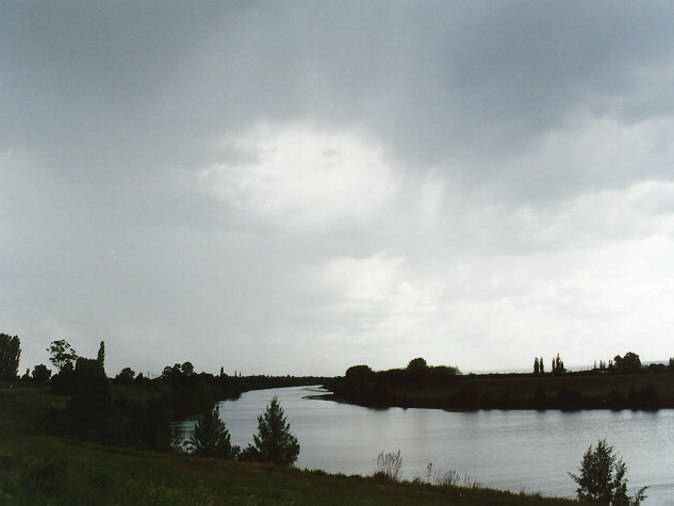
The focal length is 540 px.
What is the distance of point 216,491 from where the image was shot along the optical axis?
85.2 ft

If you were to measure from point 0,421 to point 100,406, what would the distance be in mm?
11521

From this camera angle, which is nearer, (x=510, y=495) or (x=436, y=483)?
(x=510, y=495)

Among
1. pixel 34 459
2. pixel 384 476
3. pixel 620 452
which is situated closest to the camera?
pixel 34 459

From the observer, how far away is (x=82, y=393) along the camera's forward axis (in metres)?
73.1

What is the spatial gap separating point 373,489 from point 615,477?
1806 cm

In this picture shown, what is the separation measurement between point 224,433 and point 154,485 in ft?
111

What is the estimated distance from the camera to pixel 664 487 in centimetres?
4618

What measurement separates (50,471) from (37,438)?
3625cm

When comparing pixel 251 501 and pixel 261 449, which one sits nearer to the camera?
pixel 251 501

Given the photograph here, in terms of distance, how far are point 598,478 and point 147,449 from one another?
4106 cm

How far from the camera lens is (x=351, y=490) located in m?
31.0

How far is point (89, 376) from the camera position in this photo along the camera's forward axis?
76.7 meters

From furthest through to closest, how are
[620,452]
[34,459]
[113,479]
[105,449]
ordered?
[620,452] → [105,449] → [34,459] → [113,479]

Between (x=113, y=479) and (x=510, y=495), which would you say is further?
(x=510, y=495)

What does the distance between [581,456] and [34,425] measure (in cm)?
6608

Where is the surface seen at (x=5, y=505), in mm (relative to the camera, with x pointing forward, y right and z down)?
(14350, -8662, 6592)

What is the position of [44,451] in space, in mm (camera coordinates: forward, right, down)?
(37543, -20054, 13541)

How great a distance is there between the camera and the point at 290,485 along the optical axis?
100.0ft

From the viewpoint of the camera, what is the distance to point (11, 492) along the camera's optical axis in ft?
55.9

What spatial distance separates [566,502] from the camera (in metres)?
31.0

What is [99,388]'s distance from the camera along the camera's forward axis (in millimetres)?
74369

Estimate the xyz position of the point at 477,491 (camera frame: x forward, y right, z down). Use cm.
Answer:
(3382, 875, 1482)
